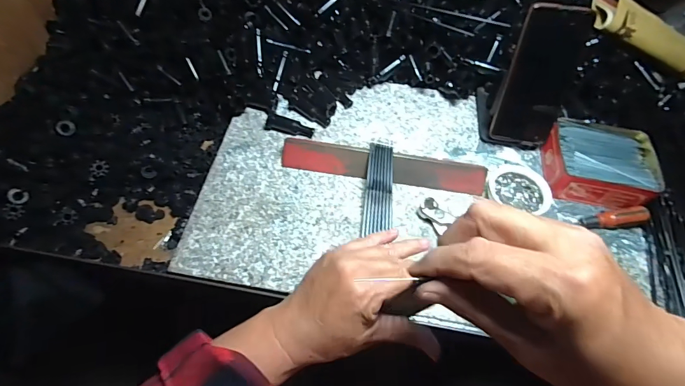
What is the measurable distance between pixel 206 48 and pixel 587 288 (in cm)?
55.6

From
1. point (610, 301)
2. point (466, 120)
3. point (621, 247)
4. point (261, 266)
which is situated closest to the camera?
point (610, 301)

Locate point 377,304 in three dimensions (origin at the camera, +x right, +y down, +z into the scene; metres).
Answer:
(0.025, 0.079, 0.270)

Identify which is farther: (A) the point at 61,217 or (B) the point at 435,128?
(B) the point at 435,128

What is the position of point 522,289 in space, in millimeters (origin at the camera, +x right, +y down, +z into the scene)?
(77, 41, 162)

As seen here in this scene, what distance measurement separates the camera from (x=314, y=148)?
1.595 feet

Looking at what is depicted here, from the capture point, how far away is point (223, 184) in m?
0.477

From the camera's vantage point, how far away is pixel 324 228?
17.82 inches

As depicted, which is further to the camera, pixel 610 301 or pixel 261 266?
pixel 261 266

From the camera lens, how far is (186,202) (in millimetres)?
476

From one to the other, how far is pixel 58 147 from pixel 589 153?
660 millimetres

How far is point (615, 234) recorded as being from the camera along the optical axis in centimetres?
47.6

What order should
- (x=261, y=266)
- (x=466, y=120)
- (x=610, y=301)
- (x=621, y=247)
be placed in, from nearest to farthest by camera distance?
(x=610, y=301) < (x=261, y=266) < (x=621, y=247) < (x=466, y=120)

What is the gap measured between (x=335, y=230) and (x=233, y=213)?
12.3 cm

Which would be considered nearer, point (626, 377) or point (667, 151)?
point (626, 377)

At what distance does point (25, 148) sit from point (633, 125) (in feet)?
2.588

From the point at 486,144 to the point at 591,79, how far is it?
0.594 feet

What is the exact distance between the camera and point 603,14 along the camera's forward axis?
572 millimetres

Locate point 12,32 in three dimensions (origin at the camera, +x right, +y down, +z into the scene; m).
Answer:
(-0.406, -0.198, 0.468)

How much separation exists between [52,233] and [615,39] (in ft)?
2.664

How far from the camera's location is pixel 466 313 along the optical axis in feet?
0.624

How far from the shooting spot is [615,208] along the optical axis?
1.579 feet

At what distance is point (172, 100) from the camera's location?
20.73 inches
